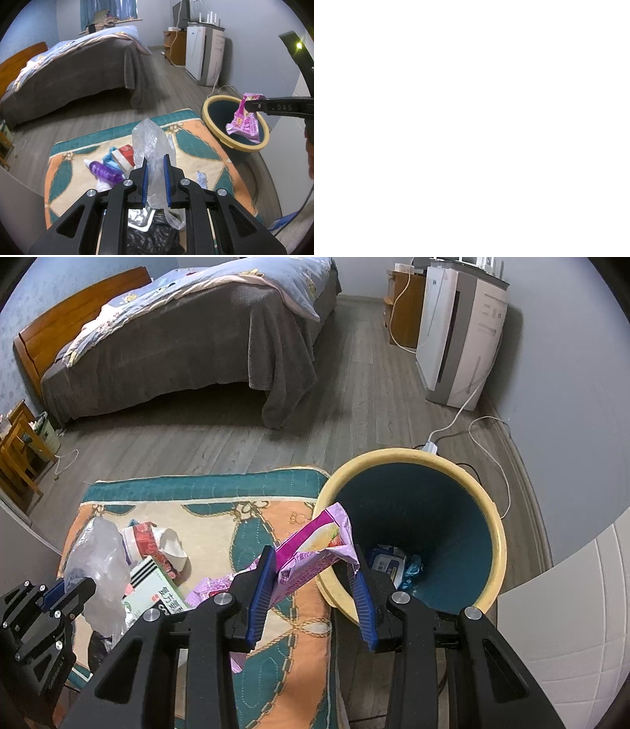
What's the distance to the pink wrapper at pixel <245, 125> from the camera position? A rough figure will do. Reply in plain English.
Somewhere near 16 cm.
What's the distance to the patterned rug at pixel <196, 148> from the camera position? A rough figure will do. Reply in plain English.
Somewhere near 29 cm.
What's the distance to the surface at <211, 39> from the camera position? A rough figure will do. Reply in plain English.
Somewhere near 71 cm.
What's the distance to the red-and-white carton at pixel <125, 155> from the camera position? A rough figure will do. Reply in plain English.
Somewhere near 24 cm.
What's the distance to the purple packet at pixel <104, 170> from the camera position? A rough figure will do. Reply in plain English.
Somewhere near 23 cm.
